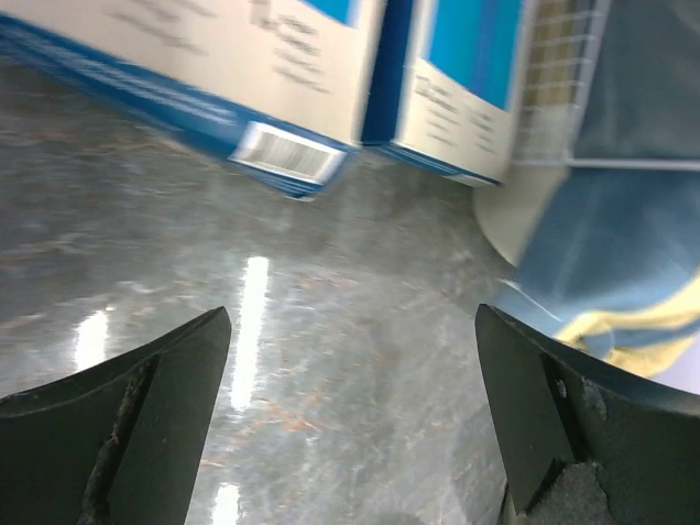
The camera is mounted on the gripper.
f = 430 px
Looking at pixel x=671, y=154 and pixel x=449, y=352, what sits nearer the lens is pixel x=671, y=154.
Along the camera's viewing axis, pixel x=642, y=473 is 0.062 m out.
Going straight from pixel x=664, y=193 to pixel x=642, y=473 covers 0.193 m.
